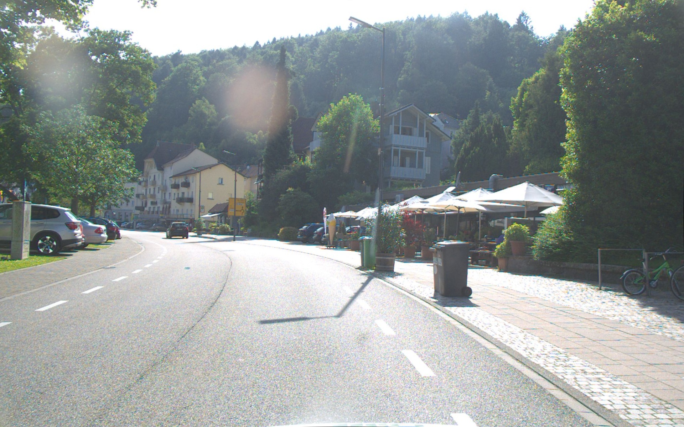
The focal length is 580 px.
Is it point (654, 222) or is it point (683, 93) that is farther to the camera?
point (654, 222)

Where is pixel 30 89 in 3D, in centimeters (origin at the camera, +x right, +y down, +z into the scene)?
(-2984, -1083, 5408)

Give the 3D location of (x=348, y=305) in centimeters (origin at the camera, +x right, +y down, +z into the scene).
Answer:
(2, 159, 1006)

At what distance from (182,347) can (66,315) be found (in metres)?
3.24

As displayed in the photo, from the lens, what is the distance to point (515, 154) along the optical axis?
5284 cm

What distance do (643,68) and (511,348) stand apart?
33.3ft

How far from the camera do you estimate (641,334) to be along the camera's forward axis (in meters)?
7.61

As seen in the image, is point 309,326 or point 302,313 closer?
point 309,326

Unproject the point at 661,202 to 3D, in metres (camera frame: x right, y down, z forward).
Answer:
(7.58, -0.18, 13.88)

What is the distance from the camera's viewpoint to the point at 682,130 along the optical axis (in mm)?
13452

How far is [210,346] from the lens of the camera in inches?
265

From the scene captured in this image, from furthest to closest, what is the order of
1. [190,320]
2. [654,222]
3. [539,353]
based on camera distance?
[654,222]
[190,320]
[539,353]

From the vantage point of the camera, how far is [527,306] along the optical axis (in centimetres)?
1005

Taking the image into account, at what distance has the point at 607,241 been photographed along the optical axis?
15027 mm

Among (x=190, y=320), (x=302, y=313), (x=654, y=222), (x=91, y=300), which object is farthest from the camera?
(x=654, y=222)

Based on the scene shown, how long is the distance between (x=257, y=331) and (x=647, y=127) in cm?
1121

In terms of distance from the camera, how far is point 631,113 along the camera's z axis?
1459 cm

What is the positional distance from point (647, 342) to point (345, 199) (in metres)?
44.7

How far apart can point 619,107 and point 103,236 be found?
20.9 metres

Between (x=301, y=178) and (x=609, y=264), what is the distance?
157 ft

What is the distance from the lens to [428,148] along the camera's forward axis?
208 feet

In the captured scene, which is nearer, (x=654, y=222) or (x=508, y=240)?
(x=654, y=222)

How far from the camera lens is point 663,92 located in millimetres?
13458
